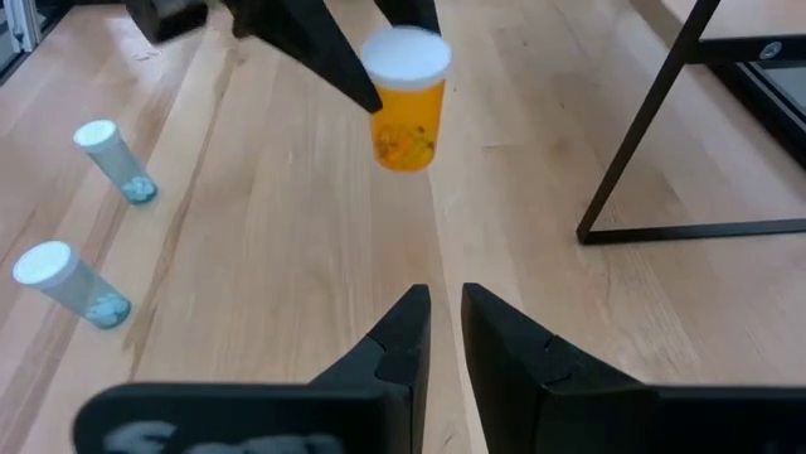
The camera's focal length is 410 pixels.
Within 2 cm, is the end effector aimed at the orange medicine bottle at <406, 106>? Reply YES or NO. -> NO
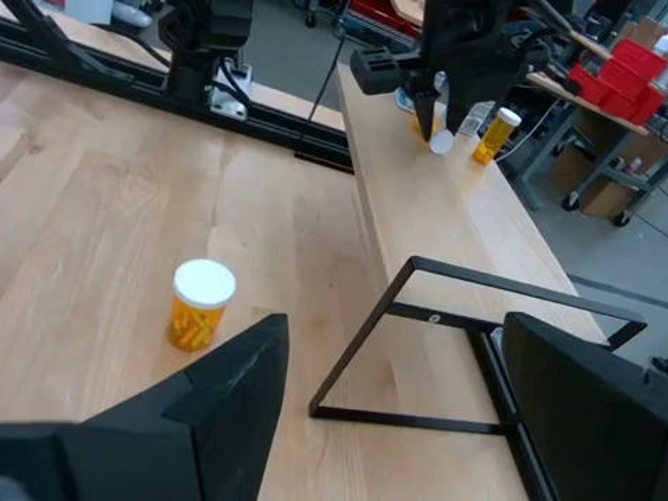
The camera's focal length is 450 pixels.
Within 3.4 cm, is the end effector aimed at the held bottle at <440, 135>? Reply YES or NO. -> NO
